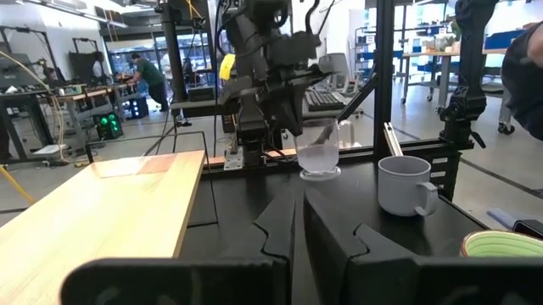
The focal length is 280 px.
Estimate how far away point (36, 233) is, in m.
0.28
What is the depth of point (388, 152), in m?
0.76
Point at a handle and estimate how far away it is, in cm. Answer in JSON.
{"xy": [425, 211], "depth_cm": 45.3}
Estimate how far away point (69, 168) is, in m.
3.52
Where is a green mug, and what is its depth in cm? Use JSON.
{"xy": [493, 242], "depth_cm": 27.7}
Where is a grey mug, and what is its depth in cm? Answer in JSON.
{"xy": [408, 198], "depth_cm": 46.7}
